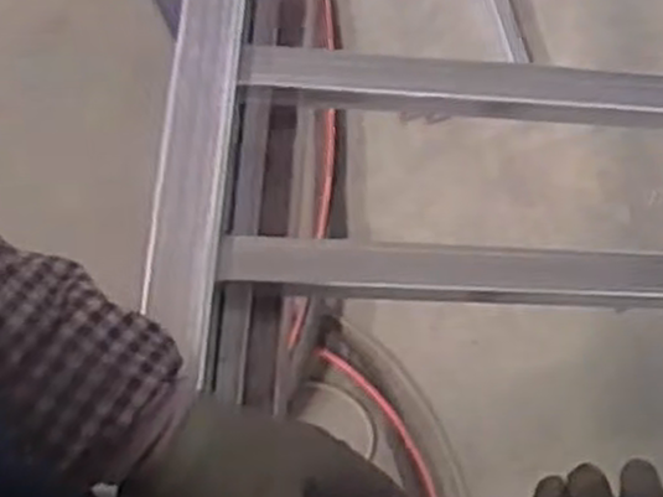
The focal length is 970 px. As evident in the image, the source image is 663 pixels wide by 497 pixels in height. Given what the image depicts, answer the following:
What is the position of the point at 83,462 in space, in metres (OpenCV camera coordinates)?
(-0.110, 0.097, 0.463)

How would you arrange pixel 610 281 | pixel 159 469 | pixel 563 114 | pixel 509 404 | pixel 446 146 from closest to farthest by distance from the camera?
pixel 159 469
pixel 610 281
pixel 563 114
pixel 509 404
pixel 446 146

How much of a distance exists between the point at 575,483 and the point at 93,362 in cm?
25.3

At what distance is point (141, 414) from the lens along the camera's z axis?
468 mm

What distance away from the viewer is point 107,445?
1.524 feet

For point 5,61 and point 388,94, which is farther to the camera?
point 5,61

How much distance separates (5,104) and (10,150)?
9.2 centimetres

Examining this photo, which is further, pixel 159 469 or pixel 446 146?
pixel 446 146

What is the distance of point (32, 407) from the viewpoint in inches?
17.76

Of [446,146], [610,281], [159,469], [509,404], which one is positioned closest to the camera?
[159,469]

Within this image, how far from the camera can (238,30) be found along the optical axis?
2.139ft

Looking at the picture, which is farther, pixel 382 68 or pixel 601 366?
pixel 601 366

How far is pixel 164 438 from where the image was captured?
47.5cm

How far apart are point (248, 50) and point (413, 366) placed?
2.899ft

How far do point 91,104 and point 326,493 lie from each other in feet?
3.894

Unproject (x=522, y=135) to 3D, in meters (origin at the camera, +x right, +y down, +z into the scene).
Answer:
(0.315, -0.187, 1.577)

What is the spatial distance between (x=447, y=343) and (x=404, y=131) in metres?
0.368

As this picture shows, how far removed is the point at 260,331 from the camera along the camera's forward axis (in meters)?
0.661

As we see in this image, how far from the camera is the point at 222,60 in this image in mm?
649

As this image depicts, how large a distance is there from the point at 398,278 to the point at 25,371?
23.4 centimetres

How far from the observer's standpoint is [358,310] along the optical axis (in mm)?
1479

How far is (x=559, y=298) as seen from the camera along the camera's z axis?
24.14 inches

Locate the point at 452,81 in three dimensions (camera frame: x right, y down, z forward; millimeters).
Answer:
(81, -112, 642)
